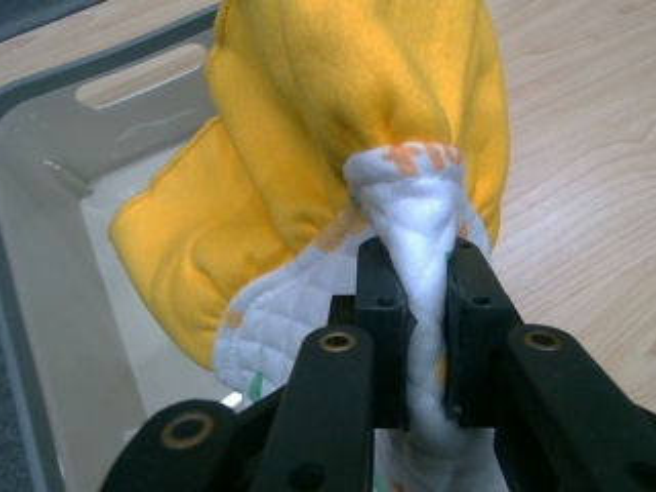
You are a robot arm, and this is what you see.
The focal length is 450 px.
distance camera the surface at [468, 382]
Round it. I'd estimate 8 cm.
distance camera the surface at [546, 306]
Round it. I'd estimate 28 cm.
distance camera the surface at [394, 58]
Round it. I'd estimate 9 cm.
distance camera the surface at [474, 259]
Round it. I'd estimate 9 cm.
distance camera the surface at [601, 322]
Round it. I'd estimate 27 cm.
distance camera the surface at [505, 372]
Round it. I'd estimate 7 cm.
